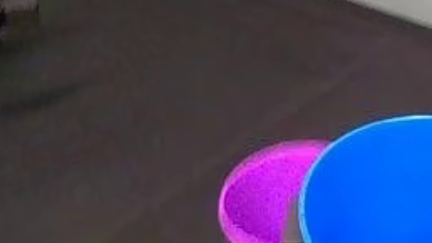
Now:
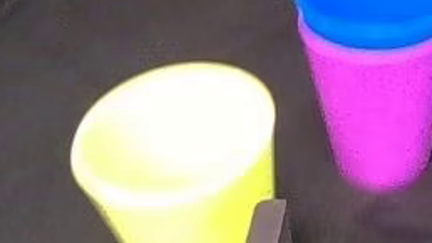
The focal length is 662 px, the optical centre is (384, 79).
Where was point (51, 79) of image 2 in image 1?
out of view
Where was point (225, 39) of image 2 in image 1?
[147, 193]
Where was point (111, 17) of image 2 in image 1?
[25, 170]
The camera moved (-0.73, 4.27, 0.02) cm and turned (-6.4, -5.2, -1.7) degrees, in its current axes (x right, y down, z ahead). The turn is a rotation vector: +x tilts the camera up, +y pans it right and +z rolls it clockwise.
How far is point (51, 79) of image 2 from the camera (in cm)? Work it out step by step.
Match in image 1: out of view, so can't triangulate
Depth ≈ 36.8 cm
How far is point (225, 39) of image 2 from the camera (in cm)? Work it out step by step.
Match in image 1: (147, 193)
Lens distortion: small
Without the rotation = (147, 193) rotated by (6.4, 5.2, 1.7) degrees = (213, 110)
Shift in y = 110 - 39 = 71 px
Pixels from centre = 110 - 79 = 31 px
Depth = (focal length · move down - pixels from centre · move ahead) / shift = (662 · 4.27 - 31 · 0.02) / 71 = (2826.74 - 0.62) / 71 = 2826.12 / 71 = 39.8 cm
